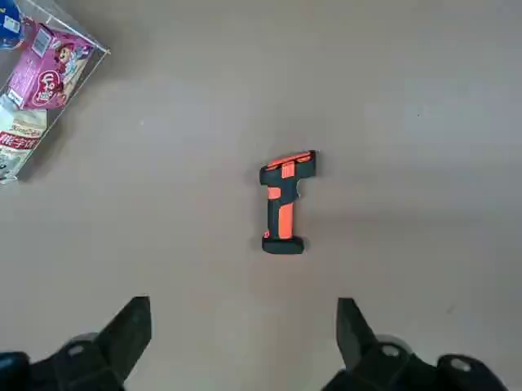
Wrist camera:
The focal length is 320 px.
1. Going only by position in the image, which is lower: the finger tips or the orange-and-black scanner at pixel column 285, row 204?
The finger tips.
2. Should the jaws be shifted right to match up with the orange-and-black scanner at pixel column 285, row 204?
Yes.
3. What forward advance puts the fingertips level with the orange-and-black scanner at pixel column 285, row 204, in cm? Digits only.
42
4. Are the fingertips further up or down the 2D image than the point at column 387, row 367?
Up.
